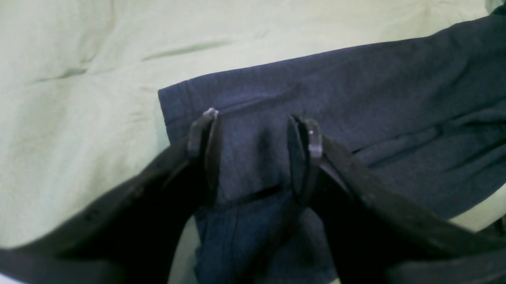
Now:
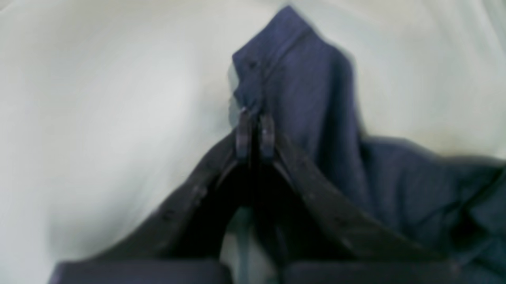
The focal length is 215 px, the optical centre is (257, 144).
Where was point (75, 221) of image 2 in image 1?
out of view
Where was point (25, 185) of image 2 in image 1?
out of view
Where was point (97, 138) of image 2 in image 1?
out of view
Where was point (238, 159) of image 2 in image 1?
on the gripper
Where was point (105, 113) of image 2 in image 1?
out of view
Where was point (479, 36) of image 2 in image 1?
out of view
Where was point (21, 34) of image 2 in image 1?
out of view
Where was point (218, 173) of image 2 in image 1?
on the gripper
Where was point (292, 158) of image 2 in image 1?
on the gripper
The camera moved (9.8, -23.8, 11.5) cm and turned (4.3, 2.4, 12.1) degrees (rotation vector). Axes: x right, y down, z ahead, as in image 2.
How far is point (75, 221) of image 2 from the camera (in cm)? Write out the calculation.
Same point in image 1: out of view, so can't triangulate
Estimated depth ≈ 10.4 cm
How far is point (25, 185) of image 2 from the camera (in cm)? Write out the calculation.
Same point in image 1: out of view, so can't triangulate
Estimated depth ≈ 10.5 cm
